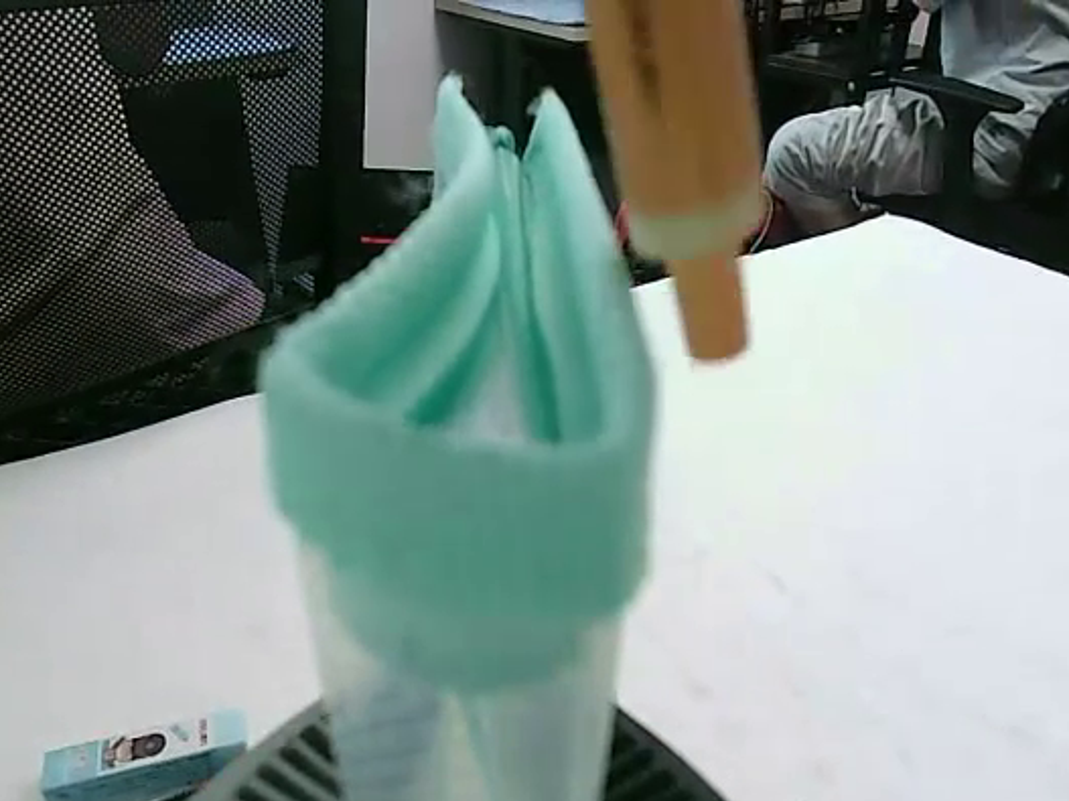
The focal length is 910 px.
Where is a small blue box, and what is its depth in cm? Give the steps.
Pixel: (159, 761)
Edge pixels: (138, 733), (153, 800)
Apparent size = √((153 - 138)² + (800 - 733)²) = 69 px
Real size ≈ 2.1 cm
Distance = focal length · real size / apparent size = 910 · 2.1 / 69 = 27.7 cm
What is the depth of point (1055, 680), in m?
0.321
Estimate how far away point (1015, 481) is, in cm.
42.3
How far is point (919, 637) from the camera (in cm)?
34.0
